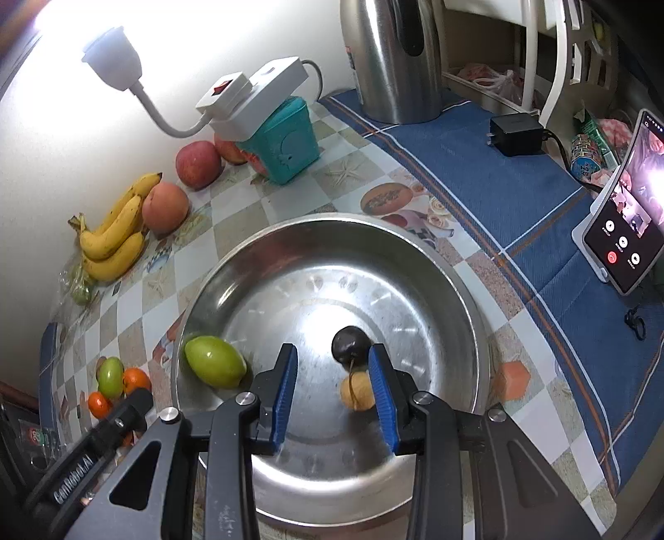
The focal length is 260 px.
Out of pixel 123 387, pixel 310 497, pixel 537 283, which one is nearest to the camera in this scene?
pixel 310 497

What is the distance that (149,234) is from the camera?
340 millimetres

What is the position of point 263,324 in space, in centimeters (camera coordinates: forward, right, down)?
(21.1, -5.8, 3.3)

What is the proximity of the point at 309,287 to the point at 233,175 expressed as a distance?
236 mm

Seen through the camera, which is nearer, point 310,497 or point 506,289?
point 310,497

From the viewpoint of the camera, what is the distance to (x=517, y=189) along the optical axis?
0.662 ft

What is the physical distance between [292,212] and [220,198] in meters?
0.13

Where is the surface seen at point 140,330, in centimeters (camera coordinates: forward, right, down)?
(24.7, -23.6, 5.6)

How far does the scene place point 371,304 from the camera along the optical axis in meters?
0.19

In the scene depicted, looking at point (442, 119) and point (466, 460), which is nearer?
point (466, 460)

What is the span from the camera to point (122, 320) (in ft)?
0.87

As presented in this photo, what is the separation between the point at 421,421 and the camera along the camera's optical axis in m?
0.07

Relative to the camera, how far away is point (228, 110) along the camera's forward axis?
6.74 inches

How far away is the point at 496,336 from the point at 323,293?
0.466 feet

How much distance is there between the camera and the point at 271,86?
0.18m

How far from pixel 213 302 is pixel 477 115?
42.4cm

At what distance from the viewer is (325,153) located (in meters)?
0.29
